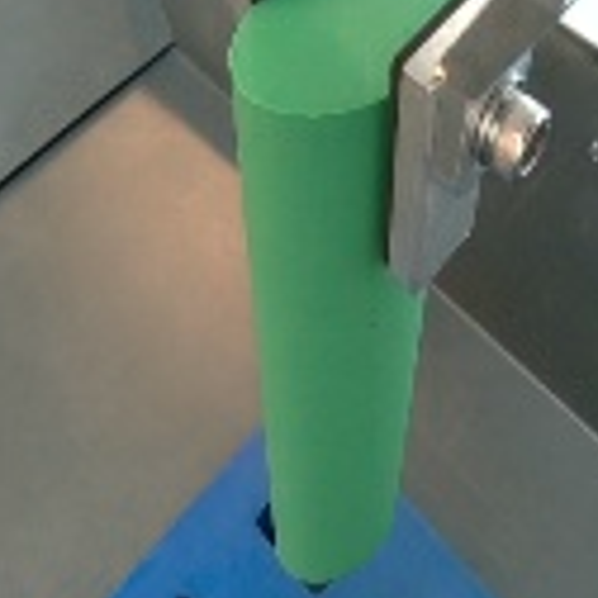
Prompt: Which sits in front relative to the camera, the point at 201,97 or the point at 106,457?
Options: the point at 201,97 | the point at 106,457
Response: the point at 106,457

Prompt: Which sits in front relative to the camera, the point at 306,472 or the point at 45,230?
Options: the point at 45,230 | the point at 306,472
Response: the point at 306,472

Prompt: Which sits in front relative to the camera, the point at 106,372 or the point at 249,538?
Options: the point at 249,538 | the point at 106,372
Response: the point at 249,538

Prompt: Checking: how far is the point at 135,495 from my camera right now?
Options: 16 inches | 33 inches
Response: 16 inches

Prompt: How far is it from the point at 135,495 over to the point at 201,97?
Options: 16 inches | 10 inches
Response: 10 inches

